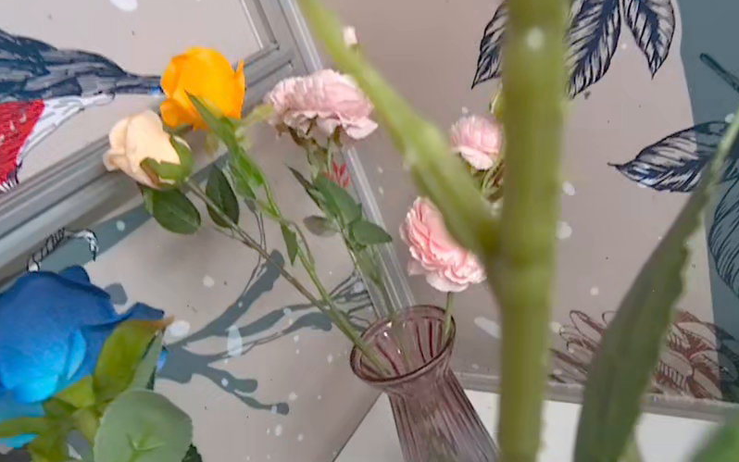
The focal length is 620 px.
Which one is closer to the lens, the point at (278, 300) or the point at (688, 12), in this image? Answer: The point at (688, 12) is in front.
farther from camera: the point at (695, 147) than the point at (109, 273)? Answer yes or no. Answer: no
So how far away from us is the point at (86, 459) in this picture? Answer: The depth is 24.4 cm.
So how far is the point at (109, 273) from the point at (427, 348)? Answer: Looks like 29.0 cm.
